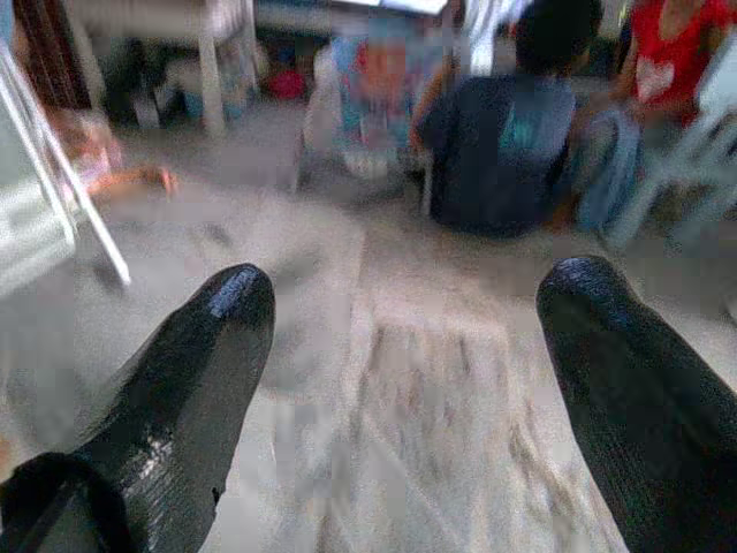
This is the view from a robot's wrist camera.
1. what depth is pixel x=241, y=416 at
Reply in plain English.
The distance between the camera and pixel x=241, y=416 comes out to 3.2 in.
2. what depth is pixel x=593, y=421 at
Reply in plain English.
The distance between the camera and pixel x=593, y=421 comes out to 3.1 in.
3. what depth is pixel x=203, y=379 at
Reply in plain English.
The distance between the camera and pixel x=203, y=379 comes out to 2.6 in.
